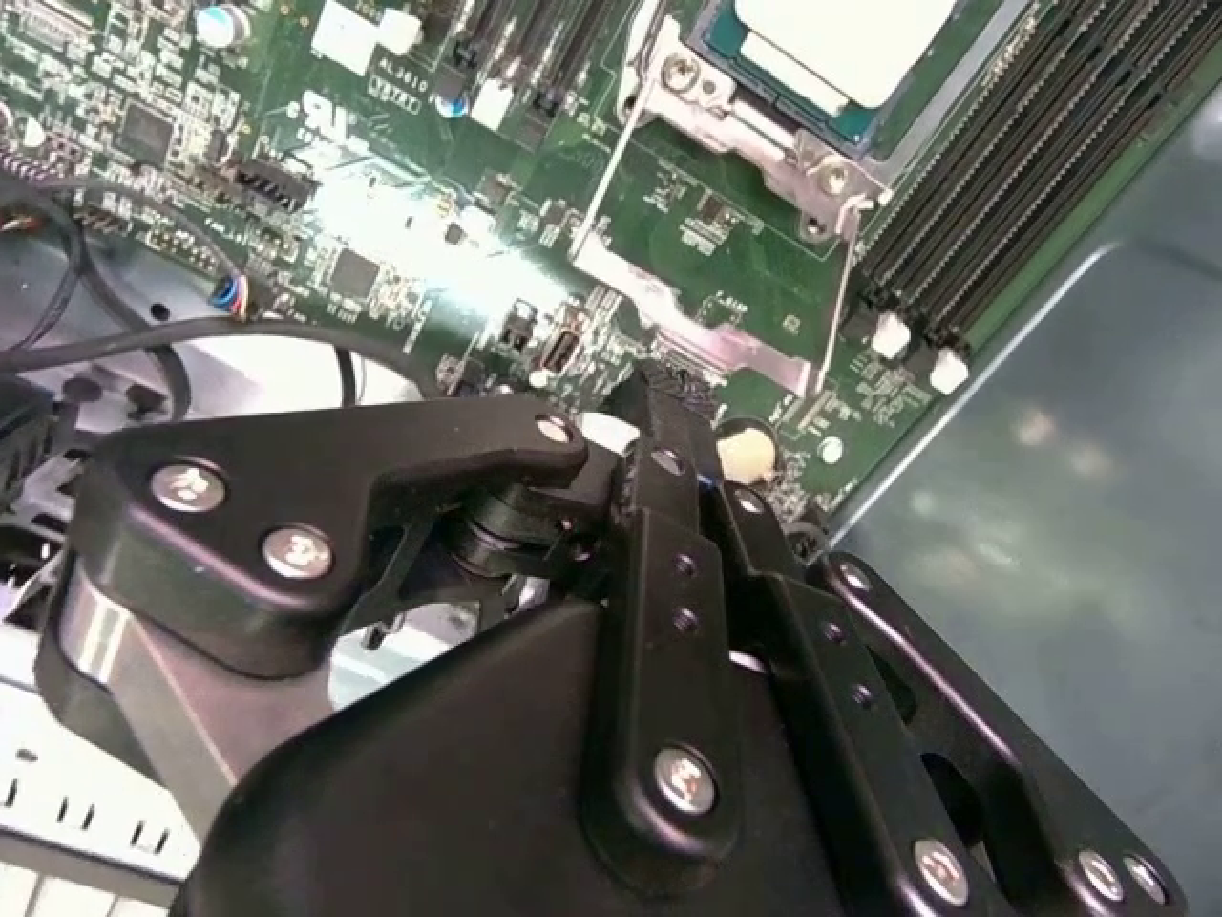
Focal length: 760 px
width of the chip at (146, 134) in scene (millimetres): 13
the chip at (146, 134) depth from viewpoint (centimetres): 18.7
